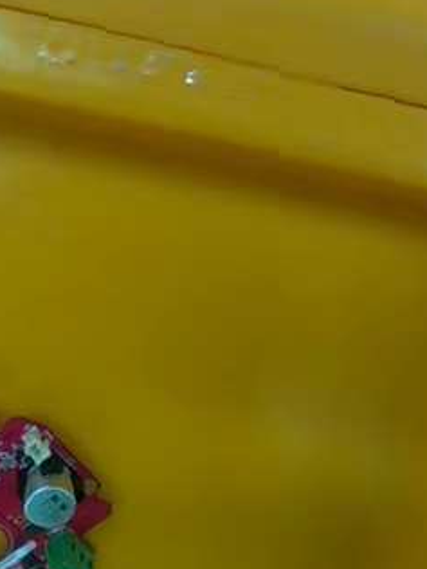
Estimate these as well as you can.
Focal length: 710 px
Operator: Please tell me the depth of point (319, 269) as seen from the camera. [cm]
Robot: 23.0 cm.
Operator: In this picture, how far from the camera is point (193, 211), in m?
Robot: 0.218 m.
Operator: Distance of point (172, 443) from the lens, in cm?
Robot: 23.5 cm.
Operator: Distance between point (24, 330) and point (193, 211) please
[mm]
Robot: 64 mm.
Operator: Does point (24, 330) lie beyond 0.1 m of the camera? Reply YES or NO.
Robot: YES.
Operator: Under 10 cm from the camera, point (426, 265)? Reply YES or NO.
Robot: NO.
